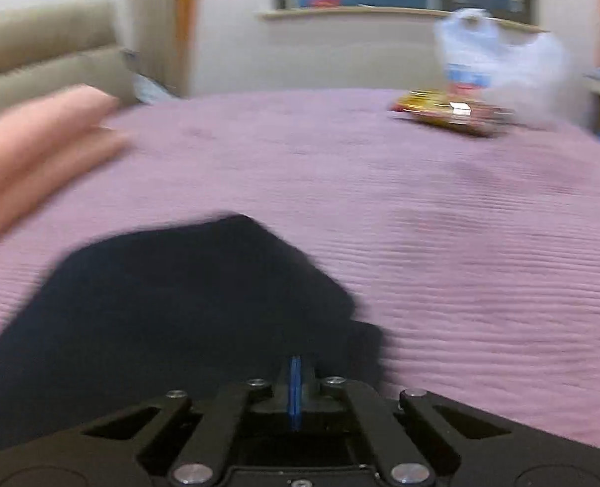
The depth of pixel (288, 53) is 184 centimeters.
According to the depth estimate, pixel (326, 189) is 49 centimeters from the camera.
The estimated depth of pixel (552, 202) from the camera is 43 centimeters.
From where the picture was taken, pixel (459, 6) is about 159 centimeters away.
